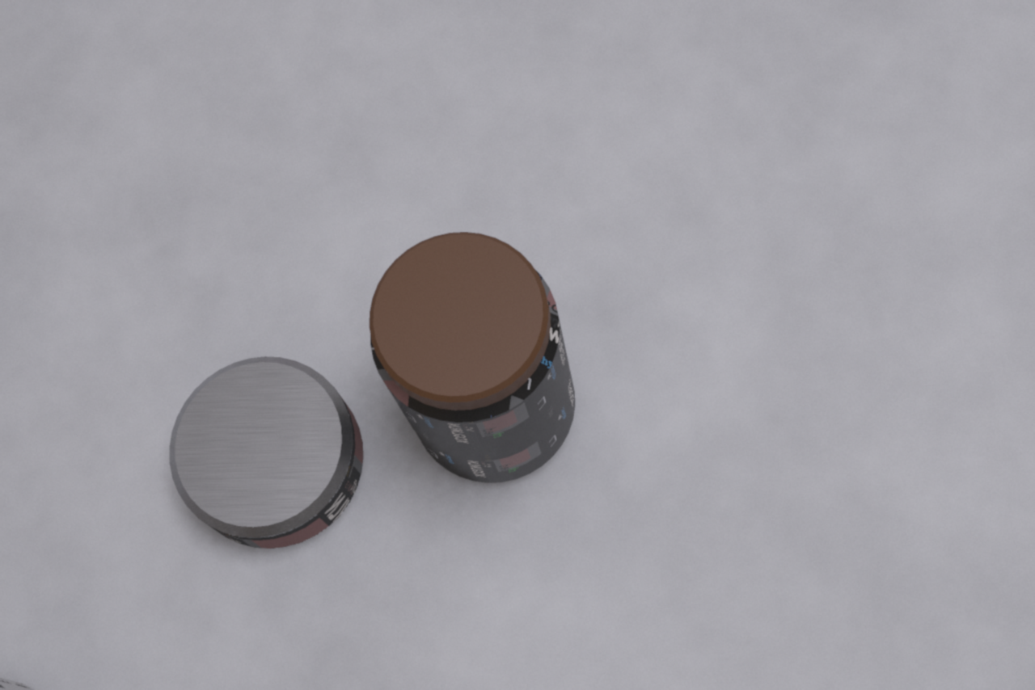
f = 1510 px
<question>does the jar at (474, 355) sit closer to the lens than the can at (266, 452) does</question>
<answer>yes</answer>
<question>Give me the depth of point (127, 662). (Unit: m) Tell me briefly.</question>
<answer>The camera is 0.693m from point (127, 662).</answer>
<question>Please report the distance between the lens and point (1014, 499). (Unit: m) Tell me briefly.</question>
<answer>I'd say 0.677m.</answer>
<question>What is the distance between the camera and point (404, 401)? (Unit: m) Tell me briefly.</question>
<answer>0.601m, roughly.</answer>
